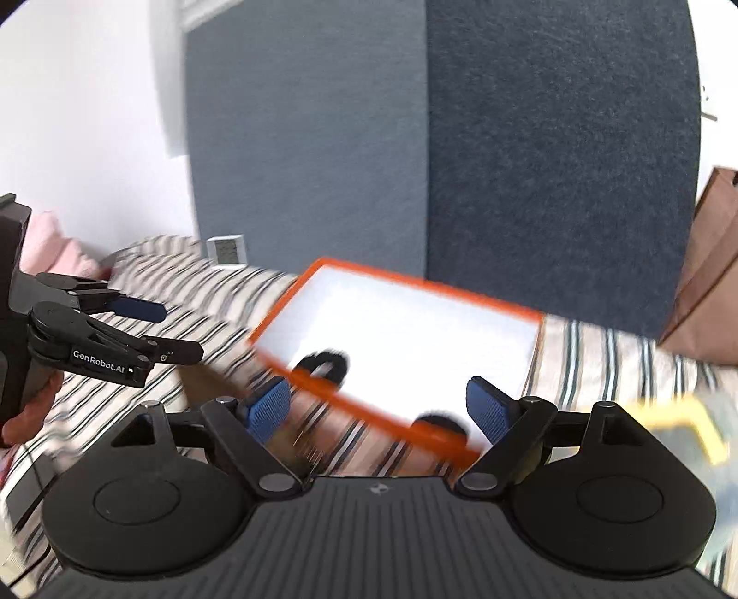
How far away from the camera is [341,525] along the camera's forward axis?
0.151ft

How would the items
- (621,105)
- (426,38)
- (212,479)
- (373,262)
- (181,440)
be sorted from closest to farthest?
1. (212,479)
2. (181,440)
3. (621,105)
4. (426,38)
5. (373,262)

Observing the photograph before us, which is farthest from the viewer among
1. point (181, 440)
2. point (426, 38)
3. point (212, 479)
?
point (426, 38)

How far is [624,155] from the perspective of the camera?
0.31 meters

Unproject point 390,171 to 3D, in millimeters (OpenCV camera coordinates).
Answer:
(18, -178, 462)

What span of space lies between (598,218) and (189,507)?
0.46 meters

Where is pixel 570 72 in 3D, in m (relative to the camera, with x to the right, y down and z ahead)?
(0.232, -0.273, 0.302)

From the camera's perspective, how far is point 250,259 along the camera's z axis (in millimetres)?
665

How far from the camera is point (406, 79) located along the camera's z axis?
1.314 feet

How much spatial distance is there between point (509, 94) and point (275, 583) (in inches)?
18.42

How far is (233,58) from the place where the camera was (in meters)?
0.50

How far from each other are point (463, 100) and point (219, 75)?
0.49m

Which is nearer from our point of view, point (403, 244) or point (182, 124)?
point (403, 244)

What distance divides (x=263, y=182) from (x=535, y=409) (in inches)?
23.64

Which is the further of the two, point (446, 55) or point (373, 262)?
point (373, 262)

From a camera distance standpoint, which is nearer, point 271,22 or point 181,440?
point 181,440

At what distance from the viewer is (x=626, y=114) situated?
11.34 inches

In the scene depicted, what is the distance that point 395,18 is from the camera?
365 mm

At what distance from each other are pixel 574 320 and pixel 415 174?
11.84 inches

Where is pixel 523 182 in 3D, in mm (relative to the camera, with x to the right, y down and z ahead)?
(182, -146, 389)

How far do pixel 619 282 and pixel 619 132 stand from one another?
7.71 inches

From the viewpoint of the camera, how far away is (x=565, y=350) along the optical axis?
0.42 m

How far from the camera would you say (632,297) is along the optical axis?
14.82 inches
